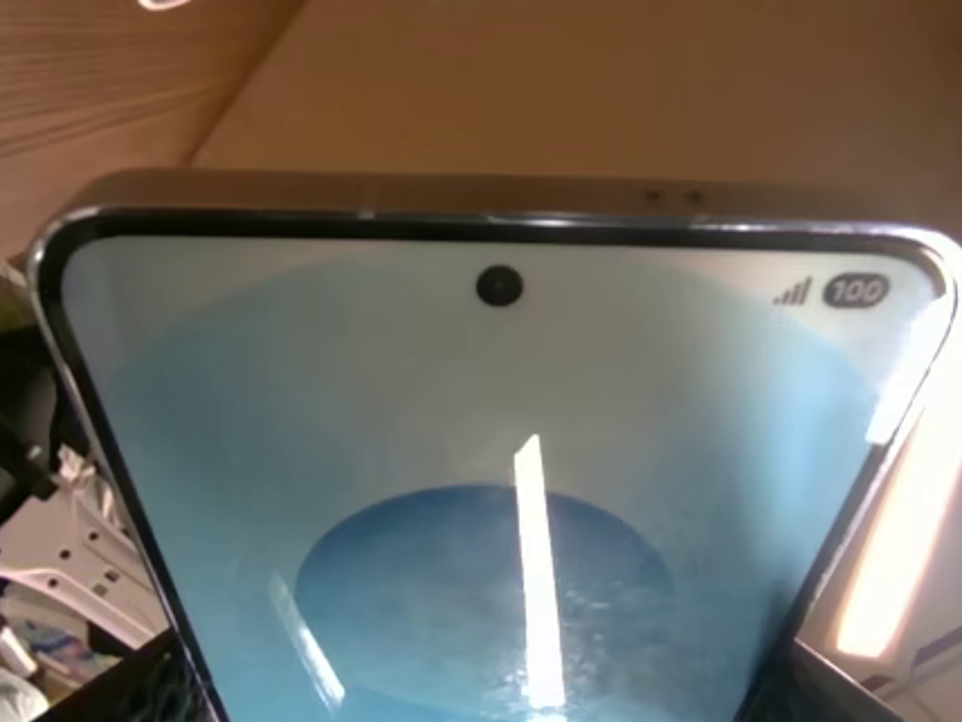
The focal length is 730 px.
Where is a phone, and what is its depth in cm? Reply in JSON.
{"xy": [495, 430], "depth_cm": 6.6}
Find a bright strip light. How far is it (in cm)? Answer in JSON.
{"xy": [931, 462], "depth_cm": 241.3}
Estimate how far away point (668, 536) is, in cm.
7.3
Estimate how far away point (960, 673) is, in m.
2.852
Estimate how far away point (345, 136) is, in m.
0.836
